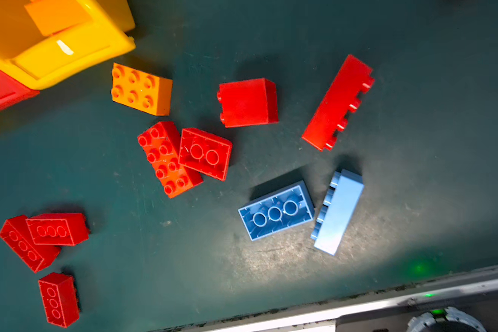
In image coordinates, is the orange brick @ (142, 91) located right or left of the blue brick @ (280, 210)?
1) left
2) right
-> 1)
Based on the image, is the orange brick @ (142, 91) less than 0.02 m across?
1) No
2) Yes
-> 1)
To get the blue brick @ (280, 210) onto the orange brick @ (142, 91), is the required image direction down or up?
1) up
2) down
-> 1)
